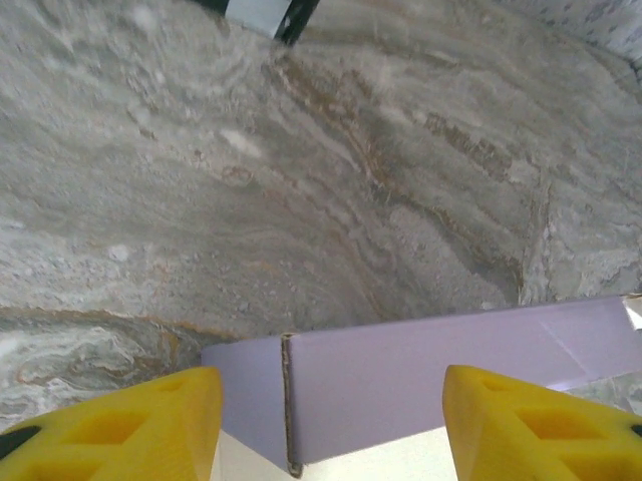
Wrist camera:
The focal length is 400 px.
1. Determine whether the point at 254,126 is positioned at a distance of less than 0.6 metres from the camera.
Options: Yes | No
Yes
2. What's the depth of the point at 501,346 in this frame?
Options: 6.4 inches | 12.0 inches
6.4 inches
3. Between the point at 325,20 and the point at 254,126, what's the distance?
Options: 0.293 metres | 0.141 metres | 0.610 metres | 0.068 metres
0.141 metres
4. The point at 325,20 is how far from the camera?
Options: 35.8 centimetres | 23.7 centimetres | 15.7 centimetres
35.8 centimetres
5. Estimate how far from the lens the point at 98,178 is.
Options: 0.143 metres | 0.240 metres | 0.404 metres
0.240 metres
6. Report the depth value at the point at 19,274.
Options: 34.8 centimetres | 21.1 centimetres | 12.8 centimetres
21.1 centimetres
